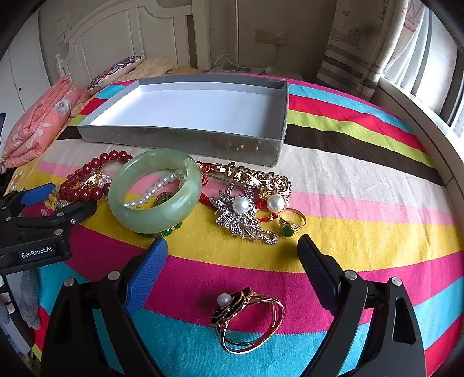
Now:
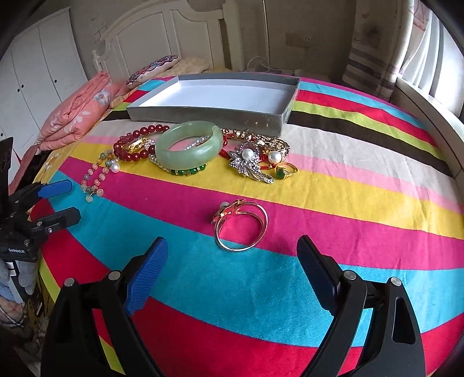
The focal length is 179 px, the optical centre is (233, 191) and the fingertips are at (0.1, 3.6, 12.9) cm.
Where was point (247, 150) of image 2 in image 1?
[239, 200]
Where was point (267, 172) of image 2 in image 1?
[268, 228]
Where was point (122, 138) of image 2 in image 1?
[70, 177]
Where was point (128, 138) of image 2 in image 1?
[78, 177]
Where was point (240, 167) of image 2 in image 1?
[232, 226]
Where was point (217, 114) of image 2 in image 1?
[189, 136]
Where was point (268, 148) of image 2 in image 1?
[265, 190]
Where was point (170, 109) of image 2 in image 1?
[127, 128]
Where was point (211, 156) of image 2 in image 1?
[189, 210]
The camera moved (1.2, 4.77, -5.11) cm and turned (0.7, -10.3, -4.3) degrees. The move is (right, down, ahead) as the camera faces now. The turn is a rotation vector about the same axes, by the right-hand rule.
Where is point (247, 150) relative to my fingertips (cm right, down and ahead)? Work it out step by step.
Match in image 1: (239, 200)
Lens distortion: small
With the camera's turn undone = (239, 200) rotated by (-0.7, 10.3, 4.3) degrees = (271, 204)
Disparity in y = 204 − 150 = 54 px
Pixels from centre = 204 − 191 = 13 px
Depth = (focal length × move down − pixels from centre × move ahead) ÷ disparity = (179 × 4.77 − 13 × (-5.11)) ÷ 54 = (853.83 − (-66.43)) ÷ 54 = 920.26 ÷ 54 = 17.0 cm
Right of the camera = (x − centre x) × depth ÷ focal length = (247 − 233) × 17.0 ÷ 179 = 1.3 cm
Down from the camera = (y − centre y) × depth ÷ focal length = (150 − 191) × 17.0 ÷ 179 = -3.9 cm
Offset = (right, down, depth) − fingertips = (1.3, -3.9, 17.0) − (0.1, 3.6, 12.9) = (1.2, -7.5, 4.1) cm
Between the fingers? no
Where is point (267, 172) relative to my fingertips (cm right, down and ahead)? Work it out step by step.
Match in image 1: (268, 228)
Lens distortion: small
With the camera's turn undone = (268, 228) rotated by (-0.7, 10.3, 4.3) degrees = (300, 236)
Disparity in y = 236 − 172 = 64 px
Pixels from centre = 236 − 191 = 45 px
Depth = (focal length × move down − pixels from centre × move ahead) ÷ disparity = (179 × 4.77 − 45 × (-5.11)) ÷ 64 = (853.83 − (-229.95)) ÷ 64 = 1083.78 ÷ 64 = 16.9 cm
Right of the camera = (x − centre x) × depth ÷ focal length = (267 − 233) × 16.9 ÷ 179 = 3.2 cm
Down from the camera = (y − centre y) × depth ÷ focal length = (172 − 191) × 16.9 ÷ 179 = -1.8 cm
Offset = (right, down, depth) − fingertips = (3.2, -1.8, 16.9) − (0.1, 3.6, 12.9) = (3.1, -5.4, 4.0) cm
Between the fingers? no
